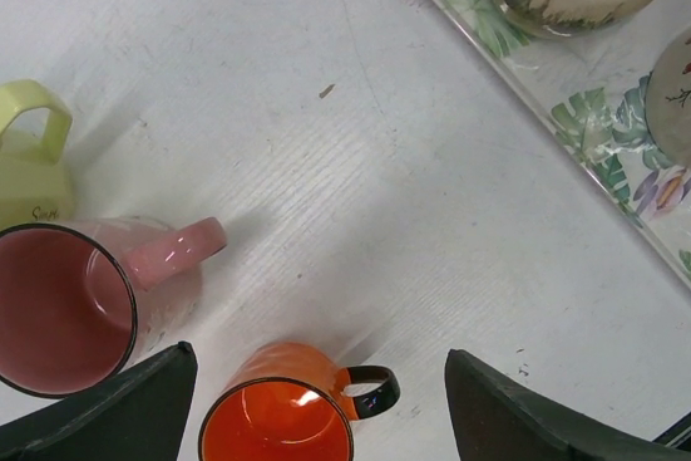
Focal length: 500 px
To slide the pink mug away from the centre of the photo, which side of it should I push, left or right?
right
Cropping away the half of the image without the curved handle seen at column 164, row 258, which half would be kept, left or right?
left
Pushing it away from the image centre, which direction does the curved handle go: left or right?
left
